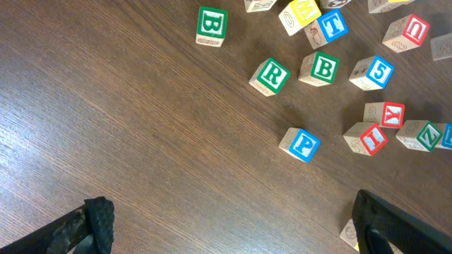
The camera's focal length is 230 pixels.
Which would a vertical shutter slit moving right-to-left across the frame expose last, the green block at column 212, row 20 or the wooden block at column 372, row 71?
the green block

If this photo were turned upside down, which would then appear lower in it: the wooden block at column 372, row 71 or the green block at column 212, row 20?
the green block

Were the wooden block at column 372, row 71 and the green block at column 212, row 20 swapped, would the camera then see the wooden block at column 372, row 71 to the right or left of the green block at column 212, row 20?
left

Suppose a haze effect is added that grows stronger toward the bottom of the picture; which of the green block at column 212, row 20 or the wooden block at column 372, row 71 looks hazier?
the wooden block

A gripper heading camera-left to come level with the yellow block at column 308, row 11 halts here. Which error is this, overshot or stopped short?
overshot

